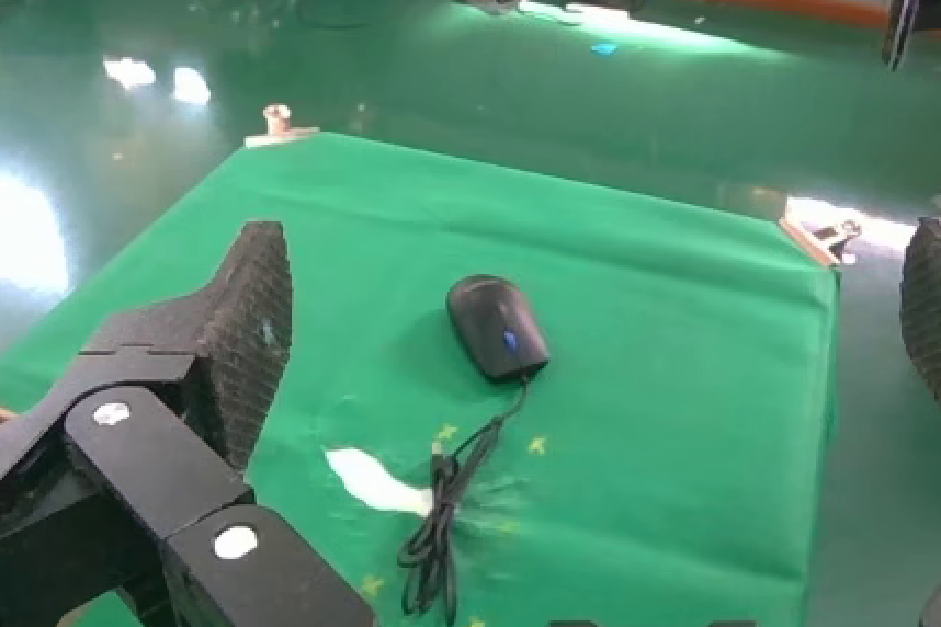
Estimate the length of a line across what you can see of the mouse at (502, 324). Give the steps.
Actual size ≈ 5.9 cm
Edge pixels: (461, 345), (532, 310)
Apparent size = √((532 − 461)² + (345 − 310)²) = 79 px
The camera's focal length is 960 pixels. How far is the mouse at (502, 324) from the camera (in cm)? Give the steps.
Depth = focal length × actual size / apparent size = 960 × 5.9 / 79 = 71.7 cm
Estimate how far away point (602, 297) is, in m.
0.782
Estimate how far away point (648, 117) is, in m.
2.258
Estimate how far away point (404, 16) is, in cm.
265.4
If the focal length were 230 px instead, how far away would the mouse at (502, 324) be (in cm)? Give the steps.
Depth = focal length × actual size / apparent size = 230 × 5.9 / 79 = 17.2 cm
